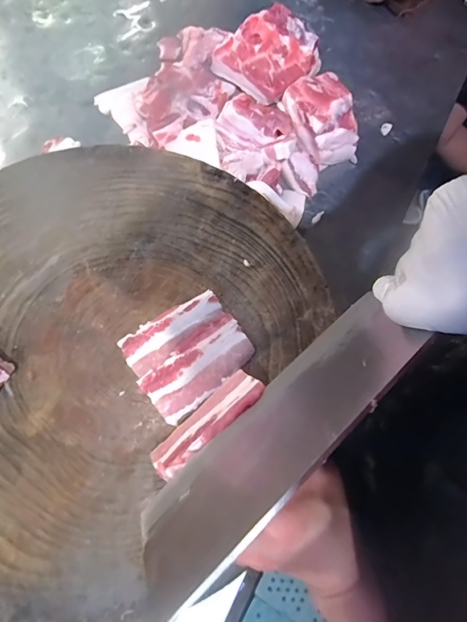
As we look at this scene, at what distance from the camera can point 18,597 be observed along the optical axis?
10.54 inches

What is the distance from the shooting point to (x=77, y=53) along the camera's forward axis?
0.548m

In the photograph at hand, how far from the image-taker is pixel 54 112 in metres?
0.518

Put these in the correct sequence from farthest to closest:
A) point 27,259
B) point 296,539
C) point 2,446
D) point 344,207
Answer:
point 344,207
point 27,259
point 2,446
point 296,539

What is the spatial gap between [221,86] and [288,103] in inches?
3.80

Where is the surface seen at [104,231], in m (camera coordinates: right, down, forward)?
(-0.123, -0.077, 0.359)

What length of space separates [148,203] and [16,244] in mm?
128

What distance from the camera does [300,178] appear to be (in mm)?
512

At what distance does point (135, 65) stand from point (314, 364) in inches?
21.44

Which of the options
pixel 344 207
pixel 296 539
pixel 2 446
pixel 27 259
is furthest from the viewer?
pixel 344 207

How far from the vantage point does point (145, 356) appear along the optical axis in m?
0.321

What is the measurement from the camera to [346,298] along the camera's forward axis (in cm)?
46.9

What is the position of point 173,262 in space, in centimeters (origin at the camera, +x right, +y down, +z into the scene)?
(-5.7, -4.7, 35.6)

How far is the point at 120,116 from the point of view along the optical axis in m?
0.514

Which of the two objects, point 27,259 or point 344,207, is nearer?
point 27,259

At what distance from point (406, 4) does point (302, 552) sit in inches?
31.25

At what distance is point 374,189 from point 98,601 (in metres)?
0.541

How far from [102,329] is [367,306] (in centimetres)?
22.0

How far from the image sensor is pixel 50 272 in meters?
0.343

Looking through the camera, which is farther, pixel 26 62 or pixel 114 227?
pixel 26 62

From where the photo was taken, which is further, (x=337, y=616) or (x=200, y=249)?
(x=200, y=249)

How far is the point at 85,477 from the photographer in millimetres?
295

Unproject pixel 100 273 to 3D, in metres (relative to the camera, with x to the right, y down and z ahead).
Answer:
(-0.121, -0.035, 0.346)
